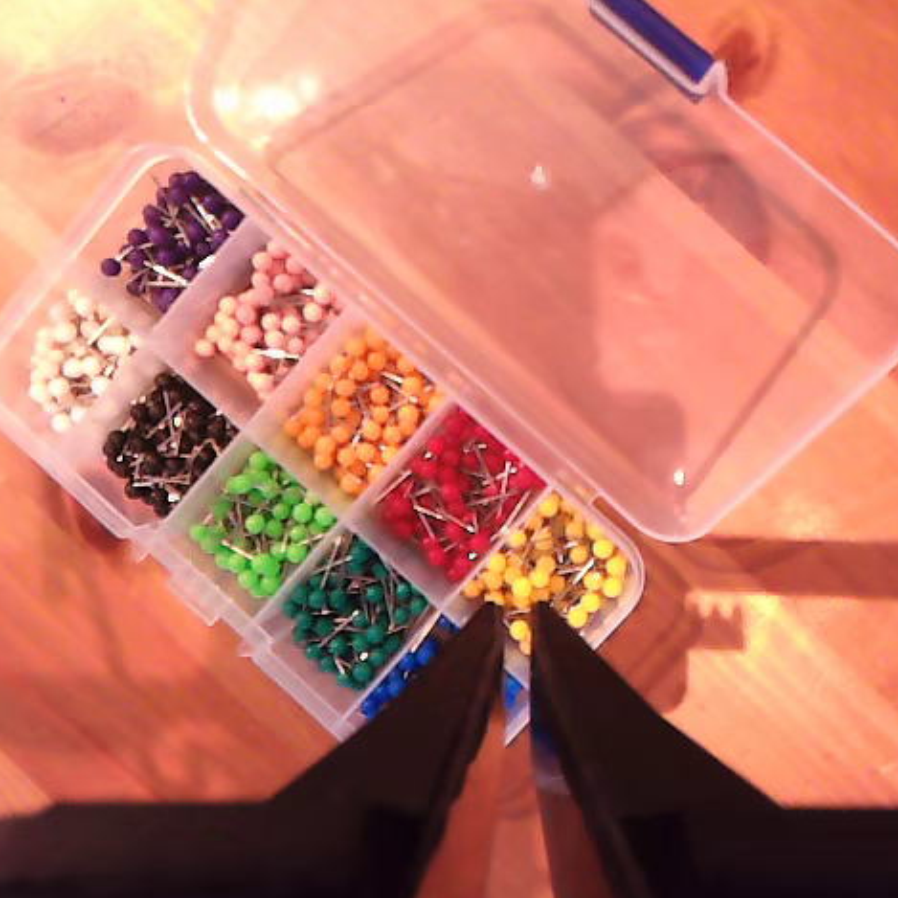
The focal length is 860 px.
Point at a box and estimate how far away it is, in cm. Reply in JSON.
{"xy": [525, 182], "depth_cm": 17.4}
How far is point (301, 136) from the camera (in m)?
0.18
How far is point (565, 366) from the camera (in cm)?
17.4
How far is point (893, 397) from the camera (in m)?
0.17
